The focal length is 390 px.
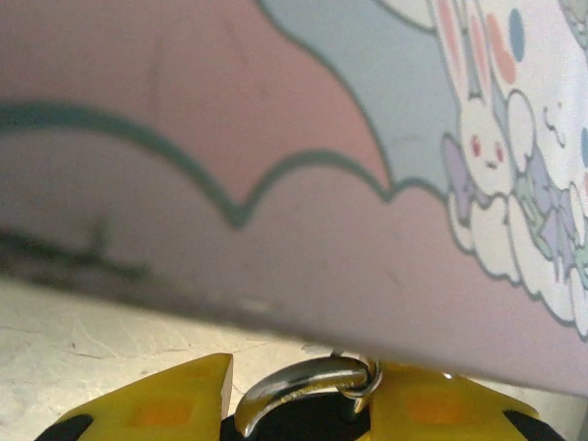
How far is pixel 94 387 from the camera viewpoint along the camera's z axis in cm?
11.9

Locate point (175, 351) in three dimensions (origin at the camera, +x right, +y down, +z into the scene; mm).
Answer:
(-41, 46, 133)

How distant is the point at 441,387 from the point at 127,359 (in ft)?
0.320

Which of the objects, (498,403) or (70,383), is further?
(70,383)

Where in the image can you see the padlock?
[295,432]

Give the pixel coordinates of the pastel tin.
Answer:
[277,164]

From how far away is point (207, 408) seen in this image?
2.51 inches

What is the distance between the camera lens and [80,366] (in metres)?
0.115

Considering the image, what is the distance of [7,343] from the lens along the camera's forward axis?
0.103 metres

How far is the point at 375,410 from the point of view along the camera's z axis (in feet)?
0.235

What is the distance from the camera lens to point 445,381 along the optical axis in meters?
0.072

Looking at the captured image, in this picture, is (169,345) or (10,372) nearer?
(10,372)

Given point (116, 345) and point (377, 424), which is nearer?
point (377, 424)

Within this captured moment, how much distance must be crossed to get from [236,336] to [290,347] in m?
0.028

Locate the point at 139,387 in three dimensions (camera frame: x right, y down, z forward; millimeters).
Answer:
(-29, 31, 70)

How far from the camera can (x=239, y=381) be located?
0.494 ft

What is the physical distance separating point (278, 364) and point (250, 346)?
1.8cm

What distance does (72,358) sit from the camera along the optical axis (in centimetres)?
11.3
